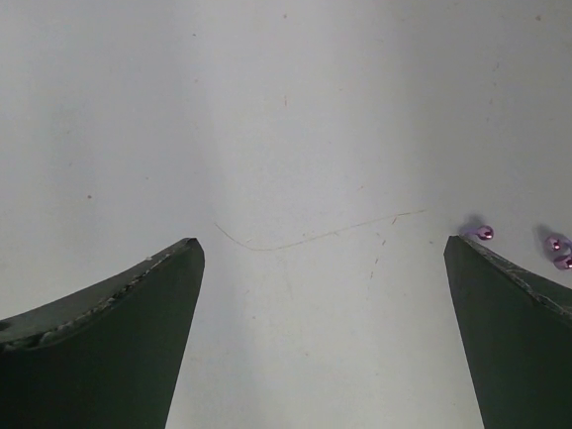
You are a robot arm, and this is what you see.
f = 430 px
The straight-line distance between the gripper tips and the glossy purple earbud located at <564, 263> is 29 centimeters.
